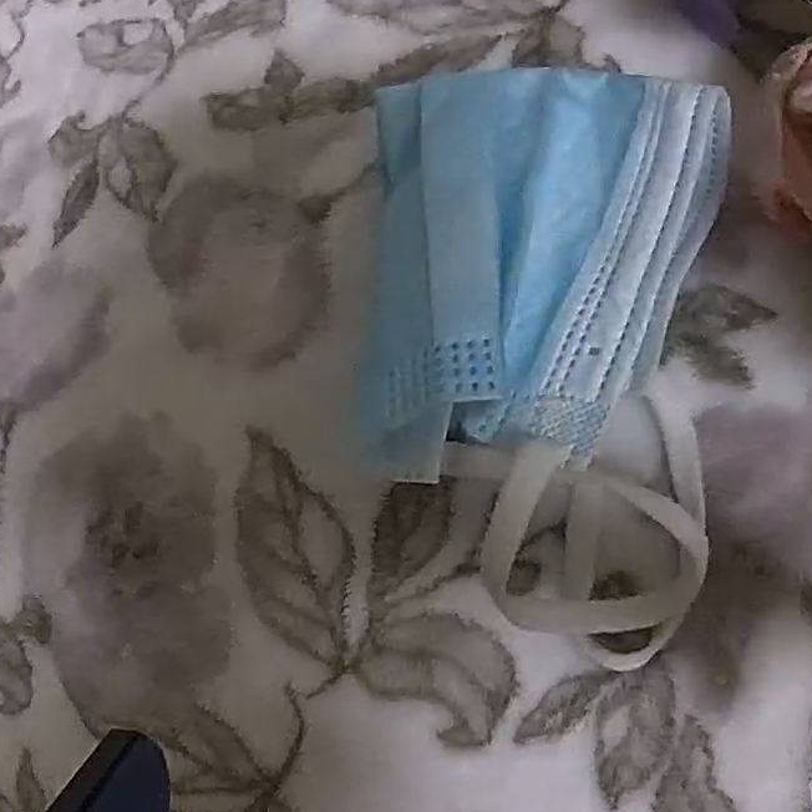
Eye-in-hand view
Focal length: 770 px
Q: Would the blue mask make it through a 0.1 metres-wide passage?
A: Yes
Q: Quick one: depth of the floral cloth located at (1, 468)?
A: Approximately 0.180 metres
